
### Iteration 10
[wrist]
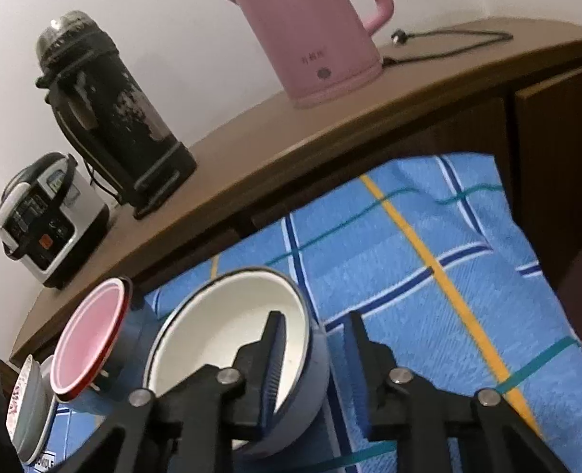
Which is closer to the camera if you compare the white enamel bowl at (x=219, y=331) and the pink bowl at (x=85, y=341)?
the white enamel bowl
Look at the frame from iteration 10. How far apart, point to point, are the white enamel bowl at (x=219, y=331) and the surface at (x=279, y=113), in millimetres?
approx. 349 mm

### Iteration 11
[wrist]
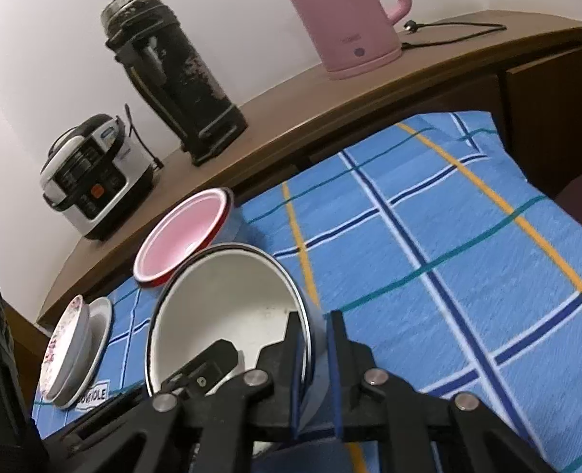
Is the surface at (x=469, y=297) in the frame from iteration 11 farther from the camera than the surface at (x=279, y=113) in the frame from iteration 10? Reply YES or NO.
NO

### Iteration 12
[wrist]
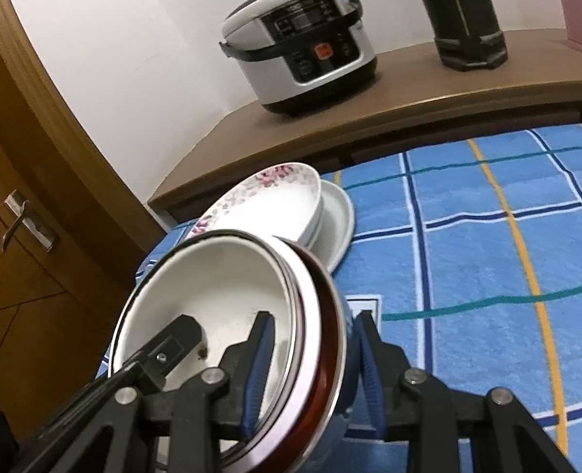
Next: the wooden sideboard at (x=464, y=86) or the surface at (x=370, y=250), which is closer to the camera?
the surface at (x=370, y=250)
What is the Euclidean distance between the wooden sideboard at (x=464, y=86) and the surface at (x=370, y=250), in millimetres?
approx. 245 mm
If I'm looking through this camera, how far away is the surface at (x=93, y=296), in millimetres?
approx. 547 mm
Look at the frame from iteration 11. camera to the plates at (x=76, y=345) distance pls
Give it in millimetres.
approx. 284 mm
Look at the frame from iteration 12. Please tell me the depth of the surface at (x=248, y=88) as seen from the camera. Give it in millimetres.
approx. 717 mm
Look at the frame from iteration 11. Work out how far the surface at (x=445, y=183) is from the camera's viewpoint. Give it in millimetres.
approx. 224 mm
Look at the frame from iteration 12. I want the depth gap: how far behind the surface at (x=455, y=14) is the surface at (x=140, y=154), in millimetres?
approx. 260 mm
